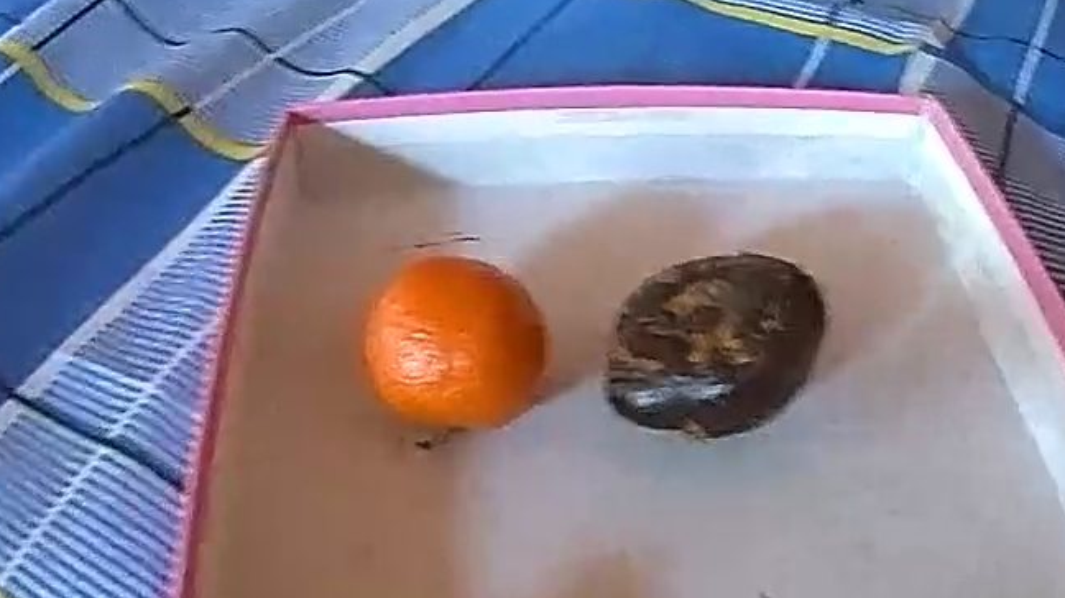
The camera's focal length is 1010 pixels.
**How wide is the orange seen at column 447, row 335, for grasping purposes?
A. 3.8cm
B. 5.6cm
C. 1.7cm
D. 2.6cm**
A.

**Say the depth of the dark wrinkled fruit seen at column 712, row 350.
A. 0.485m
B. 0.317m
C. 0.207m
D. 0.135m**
C.

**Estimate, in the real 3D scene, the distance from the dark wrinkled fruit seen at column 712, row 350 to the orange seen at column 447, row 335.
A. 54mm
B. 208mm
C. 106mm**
A.

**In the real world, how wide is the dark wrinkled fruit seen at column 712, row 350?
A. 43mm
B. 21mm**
A.

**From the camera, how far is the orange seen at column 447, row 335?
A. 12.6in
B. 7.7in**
B.

